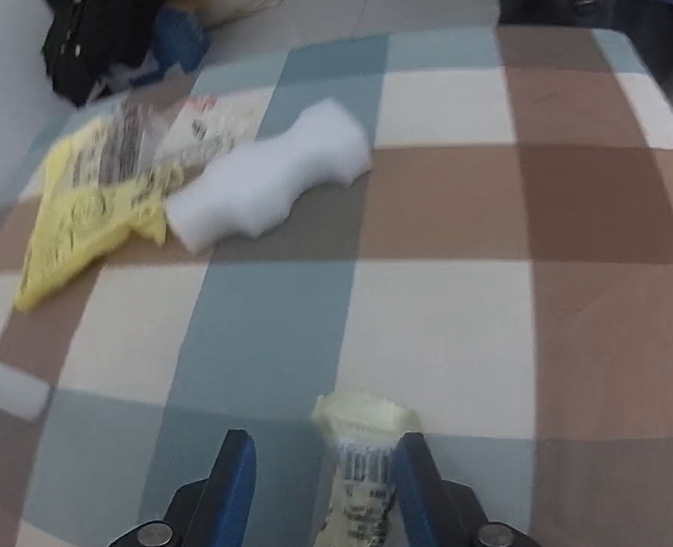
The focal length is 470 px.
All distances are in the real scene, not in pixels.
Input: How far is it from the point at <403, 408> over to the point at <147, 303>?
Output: Approximately 118 mm
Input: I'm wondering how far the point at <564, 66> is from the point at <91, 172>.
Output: Approximately 270 mm
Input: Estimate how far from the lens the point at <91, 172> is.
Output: Approximately 243 mm
